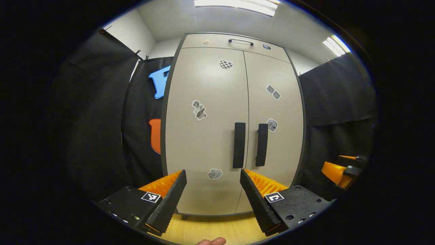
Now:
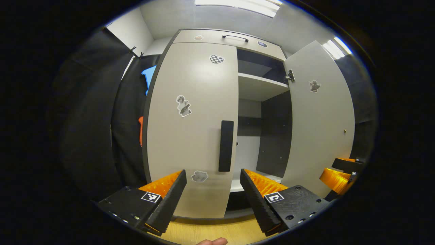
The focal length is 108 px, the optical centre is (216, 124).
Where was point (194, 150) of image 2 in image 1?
[210, 151]
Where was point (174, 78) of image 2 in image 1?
[187, 83]
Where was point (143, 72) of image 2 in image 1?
[150, 76]
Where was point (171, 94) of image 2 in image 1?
[185, 98]
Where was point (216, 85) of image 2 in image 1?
[227, 89]
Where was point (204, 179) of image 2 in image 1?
[219, 176]
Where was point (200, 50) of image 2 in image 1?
[209, 55]
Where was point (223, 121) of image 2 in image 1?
[236, 123]
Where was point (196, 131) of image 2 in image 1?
[211, 133]
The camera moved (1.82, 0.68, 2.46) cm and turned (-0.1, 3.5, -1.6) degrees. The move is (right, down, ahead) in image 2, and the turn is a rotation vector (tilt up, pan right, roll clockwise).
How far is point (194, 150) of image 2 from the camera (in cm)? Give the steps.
Match in image 1: (210, 151)
Lens distortion: too large to triangulate
Estimated depth ≈ 26.4 cm
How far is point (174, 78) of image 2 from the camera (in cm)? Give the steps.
Match in image 1: (187, 83)
Lens distortion: too large to triangulate
Estimated depth ≈ 26.1 cm
